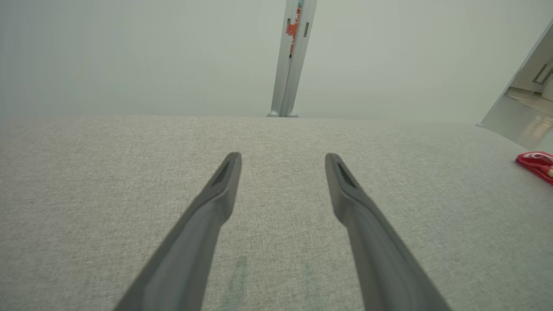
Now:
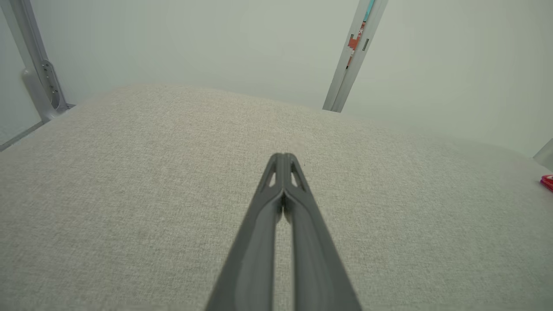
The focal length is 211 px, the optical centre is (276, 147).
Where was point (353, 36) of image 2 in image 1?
[290, 21]
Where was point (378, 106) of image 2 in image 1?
[331, 97]
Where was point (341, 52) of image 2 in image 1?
[279, 41]
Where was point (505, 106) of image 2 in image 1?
[453, 78]
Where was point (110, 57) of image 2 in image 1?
out of view
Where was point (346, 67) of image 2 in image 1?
[289, 57]
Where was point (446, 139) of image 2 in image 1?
[412, 129]
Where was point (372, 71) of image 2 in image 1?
[318, 59]
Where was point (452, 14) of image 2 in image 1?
out of view
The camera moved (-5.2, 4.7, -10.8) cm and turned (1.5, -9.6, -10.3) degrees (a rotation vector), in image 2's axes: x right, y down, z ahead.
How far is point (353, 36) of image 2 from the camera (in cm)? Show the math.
In image 1: (290, 21)
Lens distortion: small
Without the rotation = (290, 21) rotated by (-1.5, 9.6, 10.3) degrees = (348, 32)
Disparity in x = 348 - 353 = -5 px, too small to triangulate
Depth by eye ≈ 64.2 cm
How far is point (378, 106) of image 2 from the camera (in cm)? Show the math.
In image 1: (331, 97)
Lens distortion: small
Without the rotation = (331, 97) rotated by (-1.5, 9.6, 10.3) degrees = (379, 114)
Disparity in y = 114 - 106 = 8 px, too small to triangulate
Depth by eye ≈ 77.2 cm
